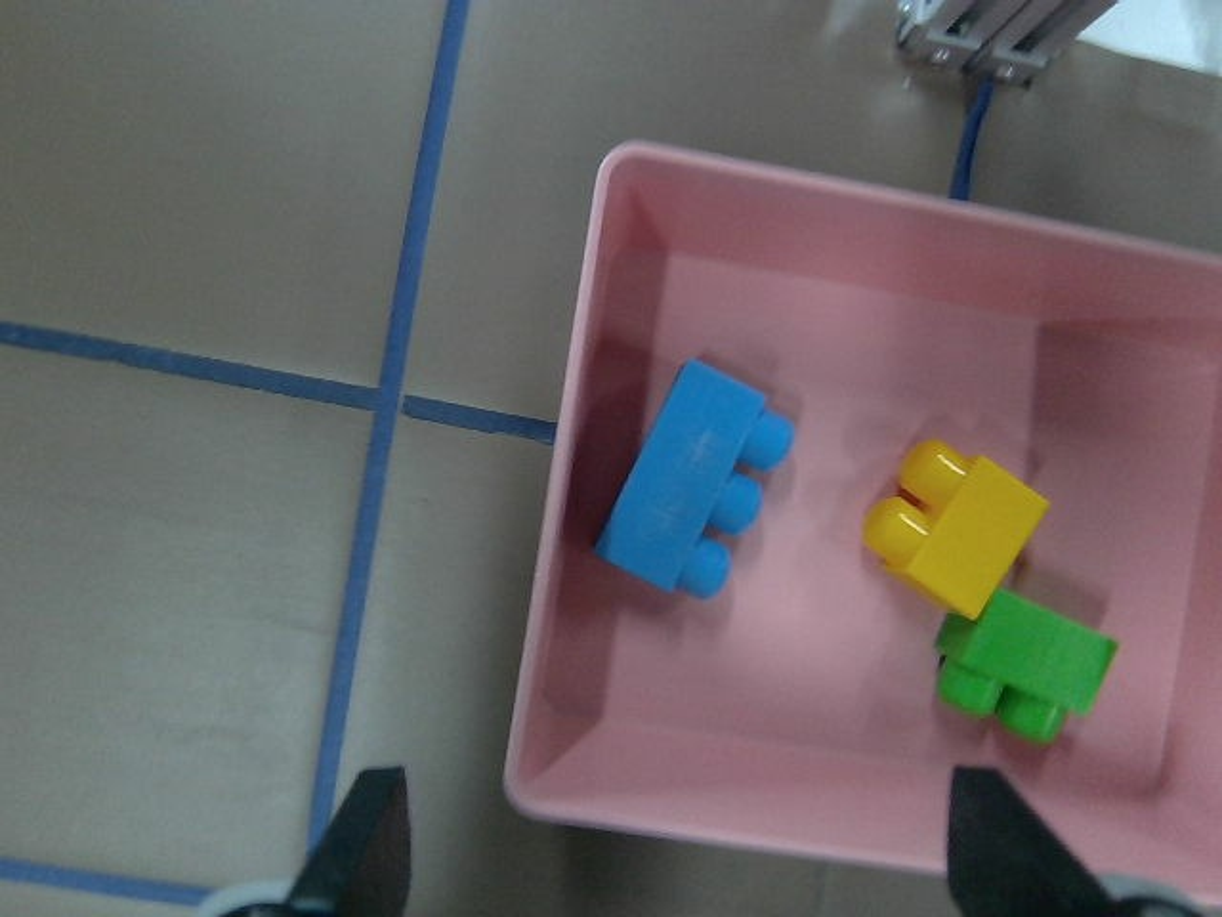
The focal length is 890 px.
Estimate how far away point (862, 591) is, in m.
0.429
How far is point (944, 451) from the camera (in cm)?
40.6
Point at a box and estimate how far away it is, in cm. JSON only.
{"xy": [573, 553], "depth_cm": 41.7}
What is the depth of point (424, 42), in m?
0.403
